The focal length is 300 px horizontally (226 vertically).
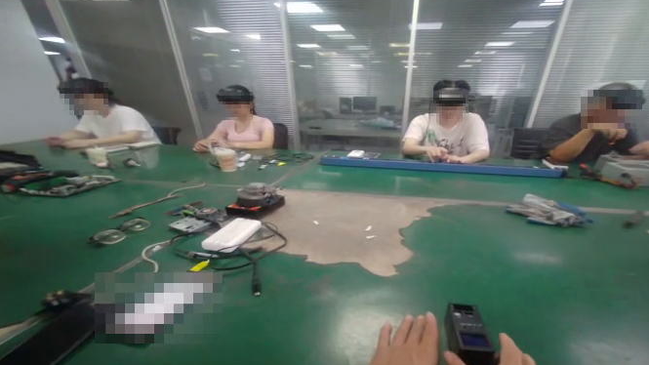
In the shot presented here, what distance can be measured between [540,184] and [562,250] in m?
0.922

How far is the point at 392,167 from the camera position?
144.2 cm

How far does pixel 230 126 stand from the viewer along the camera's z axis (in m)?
2.612

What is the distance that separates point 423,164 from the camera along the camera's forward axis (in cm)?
142.2

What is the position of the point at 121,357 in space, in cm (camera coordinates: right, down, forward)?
(-27.6, 31.8, 42.6)

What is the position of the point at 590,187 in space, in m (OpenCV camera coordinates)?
(1.229, 0.029, 1.249)

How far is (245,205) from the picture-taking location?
2.994ft

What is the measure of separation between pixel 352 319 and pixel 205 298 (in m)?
0.266

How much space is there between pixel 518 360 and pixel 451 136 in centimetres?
179.5

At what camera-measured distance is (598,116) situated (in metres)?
1.638

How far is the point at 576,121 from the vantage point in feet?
5.492

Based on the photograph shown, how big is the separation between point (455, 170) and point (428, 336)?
1233mm

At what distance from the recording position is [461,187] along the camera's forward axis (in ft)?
5.019

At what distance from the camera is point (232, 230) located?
751 mm

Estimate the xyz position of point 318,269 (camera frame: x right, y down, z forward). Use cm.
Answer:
(-0.9, 23.7, 61.0)

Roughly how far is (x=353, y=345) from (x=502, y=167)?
4.459 feet

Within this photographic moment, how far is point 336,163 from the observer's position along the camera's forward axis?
1.539 meters
